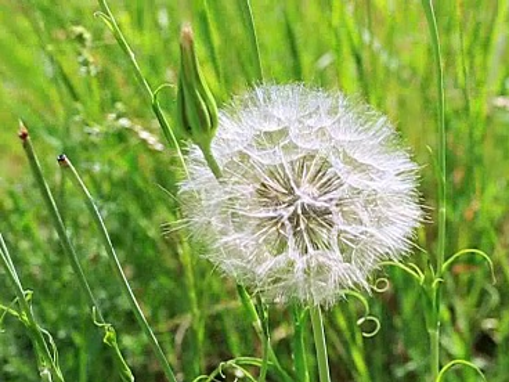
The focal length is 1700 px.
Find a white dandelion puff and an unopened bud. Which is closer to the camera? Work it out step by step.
White dandelion puff: pixel (300, 195), depth ~ 54.5 cm
Unopened bud: pixel (195, 96), depth ~ 48.9 cm
Depths: 48.9 < 54.5
Closer: unopened bud
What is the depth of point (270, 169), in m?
0.551
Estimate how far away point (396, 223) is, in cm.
56.1
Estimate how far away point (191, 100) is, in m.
0.490
